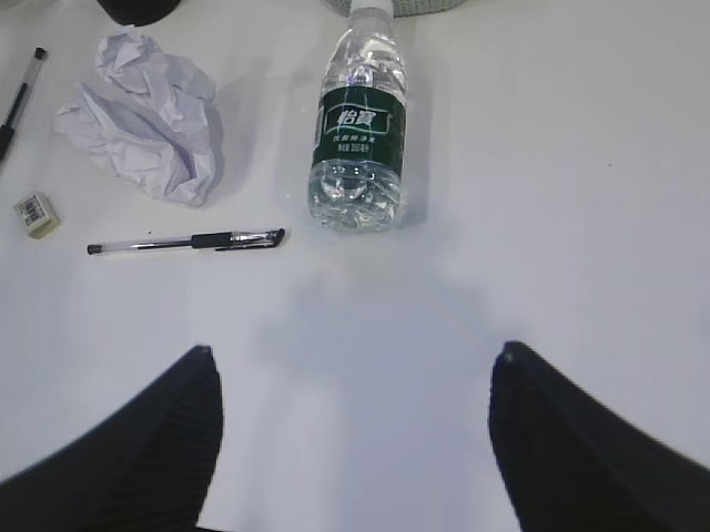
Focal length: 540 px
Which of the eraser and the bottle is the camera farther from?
The eraser
